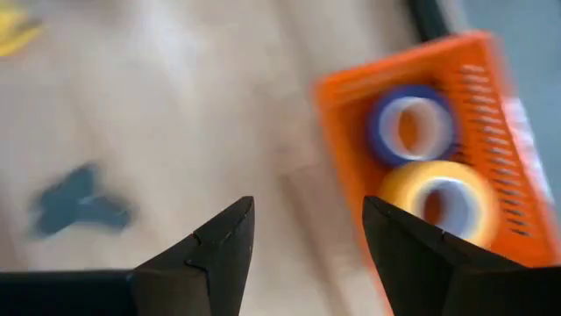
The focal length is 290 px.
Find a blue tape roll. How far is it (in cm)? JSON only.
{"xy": [419, 99], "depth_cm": 19.7}
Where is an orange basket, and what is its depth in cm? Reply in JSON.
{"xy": [443, 64], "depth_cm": 19.9}
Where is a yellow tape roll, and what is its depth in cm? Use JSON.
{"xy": [422, 178], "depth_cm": 17.5}
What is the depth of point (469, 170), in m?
0.177
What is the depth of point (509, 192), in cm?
18.9
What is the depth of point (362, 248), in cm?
21.5
